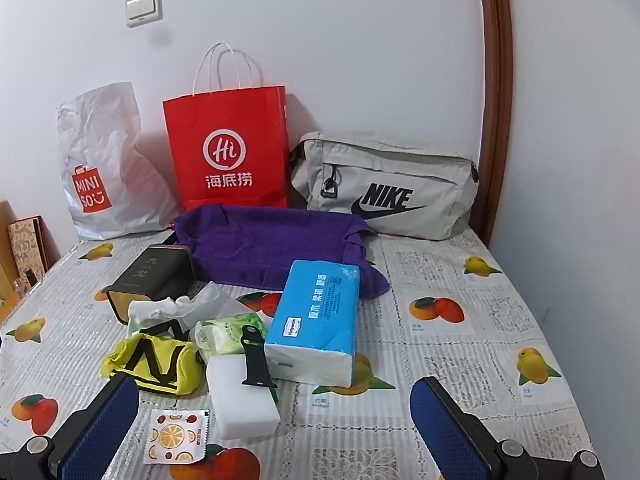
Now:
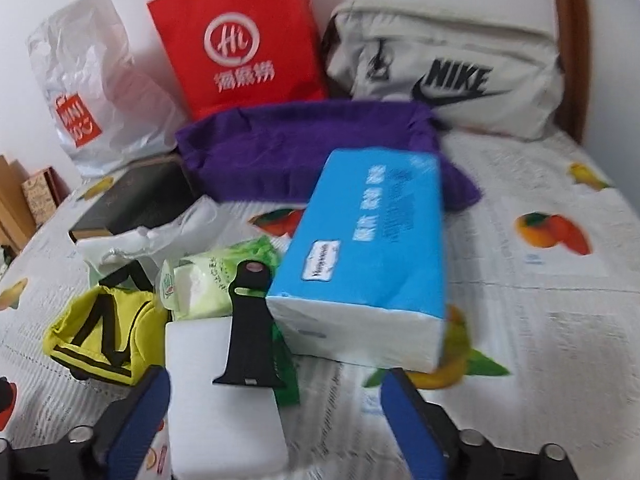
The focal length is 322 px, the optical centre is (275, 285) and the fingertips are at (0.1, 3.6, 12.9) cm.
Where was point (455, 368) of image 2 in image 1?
[362, 385]
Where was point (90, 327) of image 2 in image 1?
[136, 359]
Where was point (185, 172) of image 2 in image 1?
[191, 259]
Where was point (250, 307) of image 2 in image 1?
[253, 350]
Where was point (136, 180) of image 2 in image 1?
[158, 260]
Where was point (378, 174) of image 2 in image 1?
[322, 280]
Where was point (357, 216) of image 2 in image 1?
[310, 304]
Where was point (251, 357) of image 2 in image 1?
[259, 372]
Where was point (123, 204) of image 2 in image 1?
[154, 278]
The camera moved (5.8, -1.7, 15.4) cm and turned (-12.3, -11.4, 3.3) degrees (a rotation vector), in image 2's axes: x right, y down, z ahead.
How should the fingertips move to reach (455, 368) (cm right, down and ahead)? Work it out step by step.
Same point in image 1: (362, 385)
Lens distortion: significant, but it mostly cancels in the depth
Corrected for the turn = (362, 385) rotated by (12.3, 11.4, -3.3) degrees = (434, 310)
Parallax in y = 310 - 368 = -58 px
Pixels from centre = 310 - 285 = 25 px
Depth = (focal length * move down - pixels from centre * move ahead) / parallax = (322 * (-1.7) - 25 * 15.4) / (-58) = (-547.4 - 385) / (-58) = -932.4 / (-58) = 16.1 cm
Right of the camera: about 10.4 cm
Down from the camera: about 4.8 cm
Offset = (right, down, depth) - fingertips = (10.4, 4.8, 16.1) - (0.1, 3.6, 12.9) = (10.3, 1.2, 3.2) cm
Between the fingers? no
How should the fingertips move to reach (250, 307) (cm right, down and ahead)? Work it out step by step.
Same point in image 1: (253, 350)
Lens distortion: small
Corrected for the turn = (253, 350) rotated by (12.3, 11.4, -3.3) degrees = (319, 279)
Parallax in x = 319 - 250 = 69 px
Pixels from centre = 319 - 275 = 44 px
Depth = (focal length * move right - pixels from centre * move ahead) / parallax = (322 * 5.8 - 44 * 15.4) / 69 = (1867.6 - 677.6) / 69 = 1190 / 69 = 17.2 cm
Right of the camera = (x - centre x) * depth / focal length = (250 - 275) * 17.2 / 322 = -1.3 cm
Down from the camera = (y - centre y) * depth / focal length = (307 - 285) * 17.2 / 322 = 1.2 cm
Offset = (right, down, depth) - fingertips = (-1.3, 1.2, 17.2) - (0.1, 3.6, 12.9) = (-1.4, -2.4, 4.3) cm
Between the fingers? no
